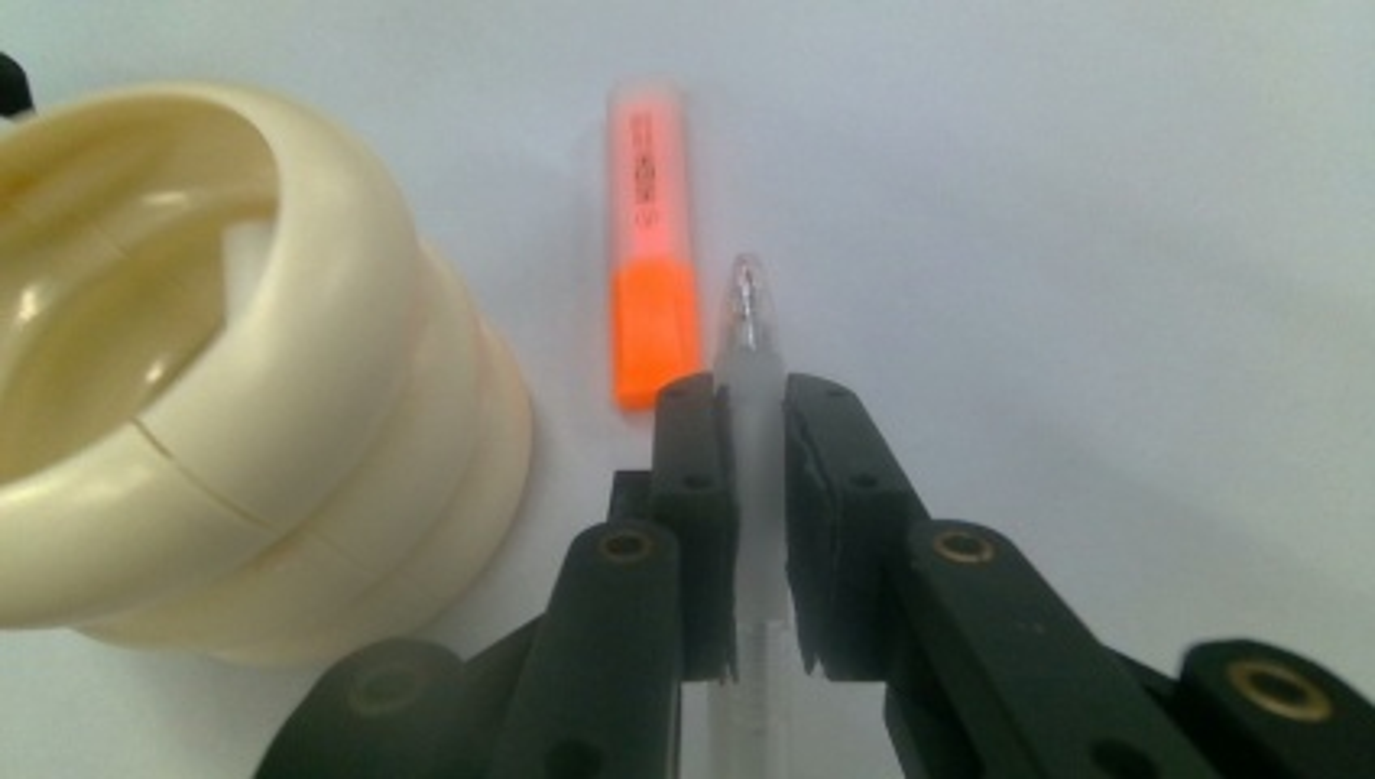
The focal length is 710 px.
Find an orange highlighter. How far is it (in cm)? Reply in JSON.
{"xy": [656, 342], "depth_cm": 19.2}
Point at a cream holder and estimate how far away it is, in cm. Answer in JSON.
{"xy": [264, 407], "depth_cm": 10.2}
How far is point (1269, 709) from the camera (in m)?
0.051
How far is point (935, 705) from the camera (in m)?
0.062
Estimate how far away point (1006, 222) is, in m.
0.210
